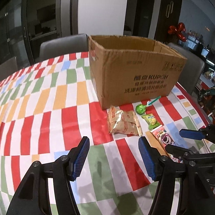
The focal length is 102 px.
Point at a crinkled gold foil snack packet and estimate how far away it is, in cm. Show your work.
Location: (123, 123)
Edges: (124, 134), (126, 111)
Apparent span = sqrt((126 - 124)**2 + (134 - 111)**2) = 23 px
True span ~ 4.7 cm
Depth = focal length * true span / apparent span = 102 * 4.7 / 23 = 20.8 cm
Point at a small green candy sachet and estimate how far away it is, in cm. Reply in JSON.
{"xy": [151, 121], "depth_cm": 22.7}
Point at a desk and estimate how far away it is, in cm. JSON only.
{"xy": [32, 102], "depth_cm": 25.4}
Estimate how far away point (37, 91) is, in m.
0.288
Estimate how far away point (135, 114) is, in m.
0.243
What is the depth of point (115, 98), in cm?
23.3
